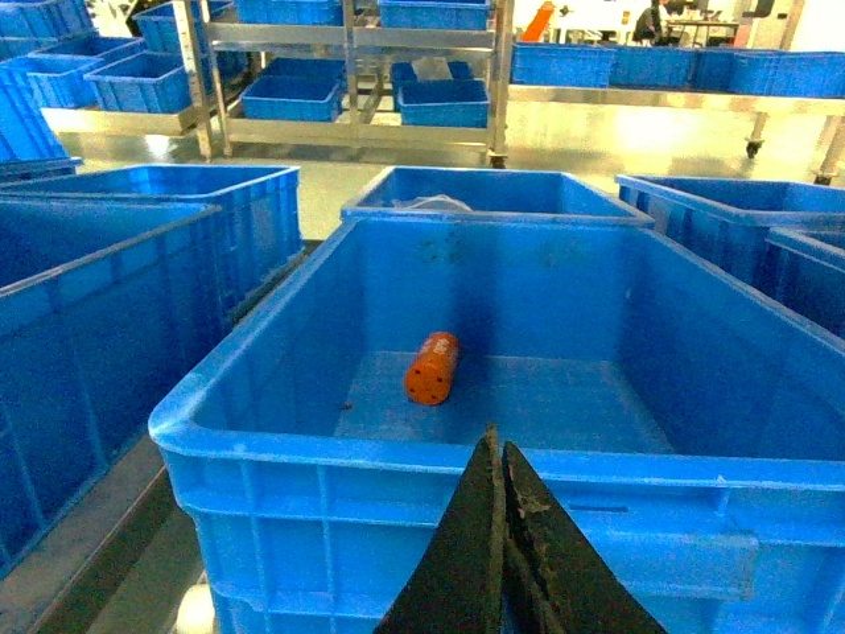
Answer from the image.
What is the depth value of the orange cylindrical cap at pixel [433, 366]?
0.499 m
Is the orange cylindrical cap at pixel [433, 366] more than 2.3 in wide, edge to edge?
No
